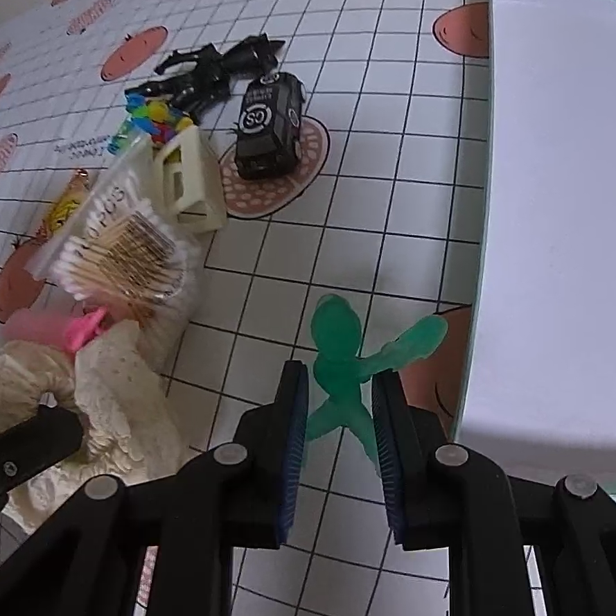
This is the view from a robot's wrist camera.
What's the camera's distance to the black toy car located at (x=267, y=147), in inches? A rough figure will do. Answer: 8 inches, roughly.
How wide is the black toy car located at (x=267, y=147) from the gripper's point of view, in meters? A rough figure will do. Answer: Probably around 0.03 meters.
